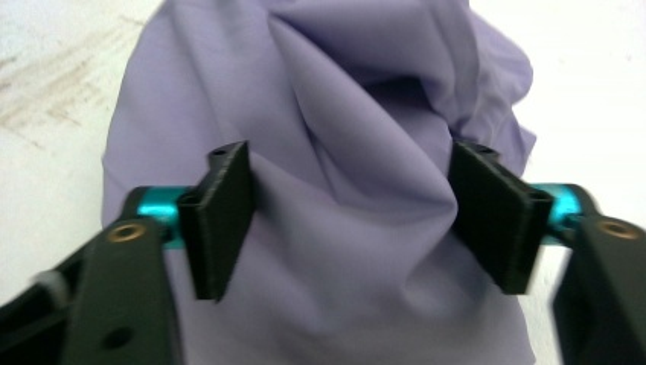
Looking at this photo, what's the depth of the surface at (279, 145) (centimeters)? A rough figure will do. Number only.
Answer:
10
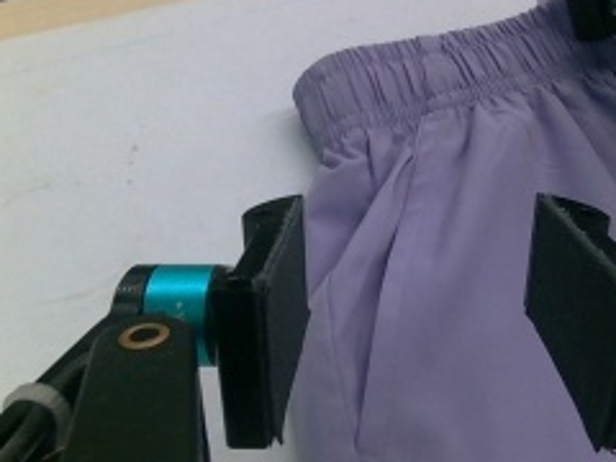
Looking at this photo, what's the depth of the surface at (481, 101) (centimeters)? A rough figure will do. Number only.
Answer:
23
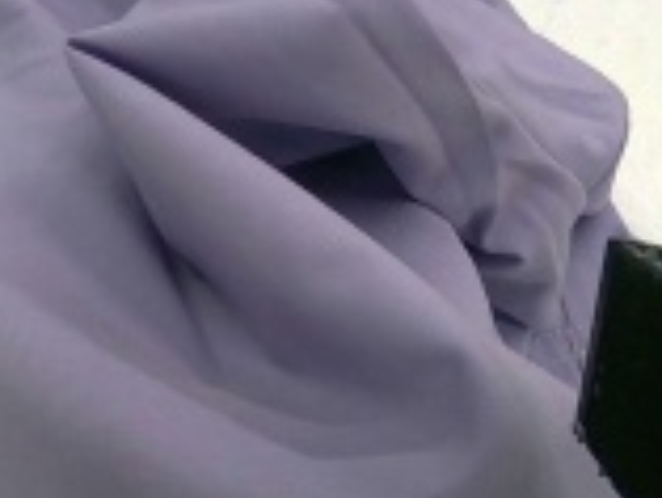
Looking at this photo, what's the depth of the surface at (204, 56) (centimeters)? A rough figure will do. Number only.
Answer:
13
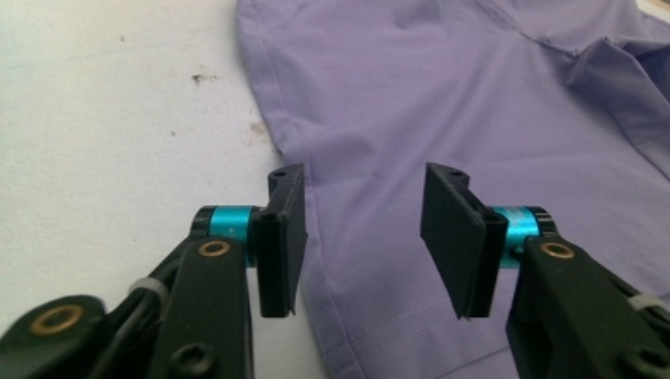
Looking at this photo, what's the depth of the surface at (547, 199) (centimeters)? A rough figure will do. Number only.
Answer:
17
